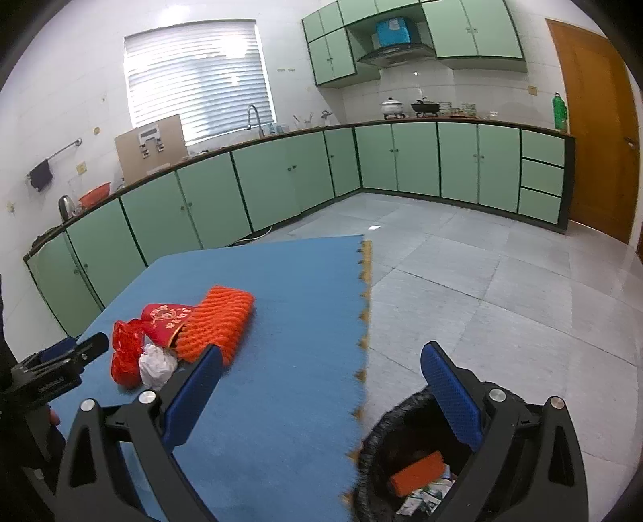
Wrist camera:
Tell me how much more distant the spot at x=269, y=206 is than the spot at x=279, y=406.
about 5.8 ft
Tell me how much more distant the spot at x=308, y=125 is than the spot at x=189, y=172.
about 3.4 ft
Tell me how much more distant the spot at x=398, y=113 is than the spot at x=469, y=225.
about 1.6 ft
